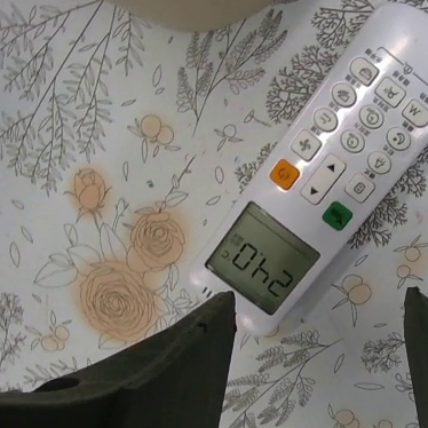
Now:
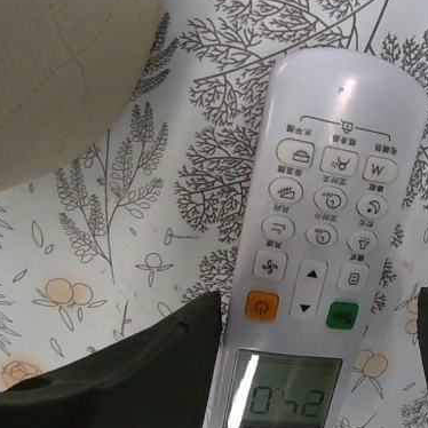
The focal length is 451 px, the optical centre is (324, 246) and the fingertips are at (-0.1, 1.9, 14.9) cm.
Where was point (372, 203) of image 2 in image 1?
[399, 134]
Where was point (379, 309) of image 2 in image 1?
[382, 244]
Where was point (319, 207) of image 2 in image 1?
[361, 119]
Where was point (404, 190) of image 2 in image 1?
out of view
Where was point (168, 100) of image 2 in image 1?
[296, 15]
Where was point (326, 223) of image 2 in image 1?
[360, 134]
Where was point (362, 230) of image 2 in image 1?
[383, 153]
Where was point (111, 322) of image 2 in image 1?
[175, 167]
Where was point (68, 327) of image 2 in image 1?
[142, 158]
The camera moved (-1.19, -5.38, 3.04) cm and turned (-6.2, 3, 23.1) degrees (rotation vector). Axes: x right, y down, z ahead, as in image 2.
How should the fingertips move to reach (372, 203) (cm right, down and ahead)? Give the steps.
Same point in image 1: (399, 134)
Lens distortion: small
Without the rotation = (399, 134) rotated by (6.2, -3, -23.1) degrees = (317, 66)
Parallax in y = 66 - 203 = -137 px
Pixels from centre = 66 - 246 = -180 px
Depth = (focal length * move down - pixels from centre * move ahead) / parallax = (451 * (-5.38) - (-180) * 3.04) / (-137) = (-2426.38 - (-547.2)) / (-137) = -1879.18 / (-137) = 13.7 cm
Right of the camera = (x - centre x) * depth / focal length = (372 - 324) * 13.7 / 451 = 1.5 cm
Down from the camera = (y - centre y) * depth / focal length = (203 - 246) * 13.7 / 451 = -1.3 cm
From the fingertips = (right, down, depth) - fingertips = (1.5, -1.3, 13.7) - (-0.1, 1.9, 14.9) = (1.6, -3.2, -1.2) cm
Between the fingers? no
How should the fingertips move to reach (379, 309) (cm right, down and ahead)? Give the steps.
Same point in image 1: (382, 244)
Lens distortion: small
Without the rotation = (382, 244) rotated by (6.2, -3, -23.1) degrees = (344, 178)
Parallax in y = 178 - 309 = -131 px
Pixels from centre = 178 - 246 = -68 px
Depth = (focal length * move down - pixels from centre * move ahead) / parallax = (451 * (-5.38) - (-68) * 3.04) / (-131) = (-2426.38 - (-206.72)) / (-131) = -2219.66 / (-131) = 16.9 cm
Right of the camera = (x - centre x) * depth / focal length = (379 - 324) * 16.9 / 451 = 2.1 cm
Down from the camera = (y - centre y) * depth / focal length = (309 - 246) * 16.9 / 451 = 2.4 cm
From the fingertips = (right, down, depth) - fingertips = (2.1, 2.4, 16.9) - (-0.1, 1.9, 14.9) = (2.2, 0.5, 2.0) cm
Between the fingers? no
